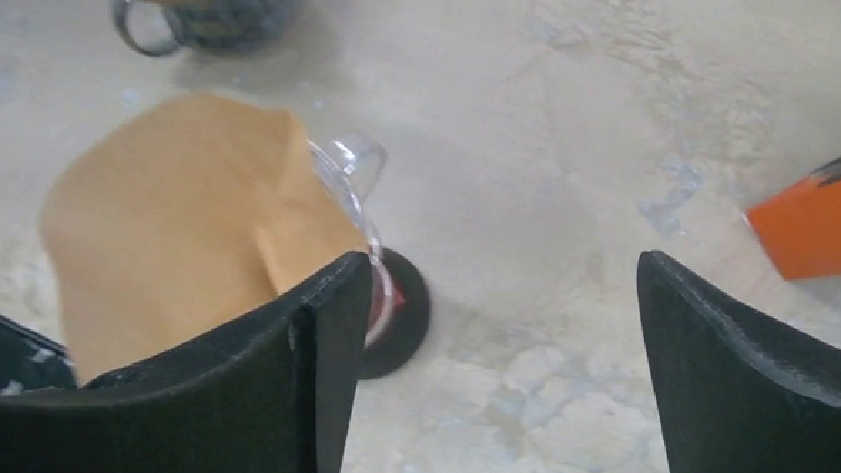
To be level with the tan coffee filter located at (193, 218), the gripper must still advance 7 cm.
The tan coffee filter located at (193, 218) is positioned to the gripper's left.
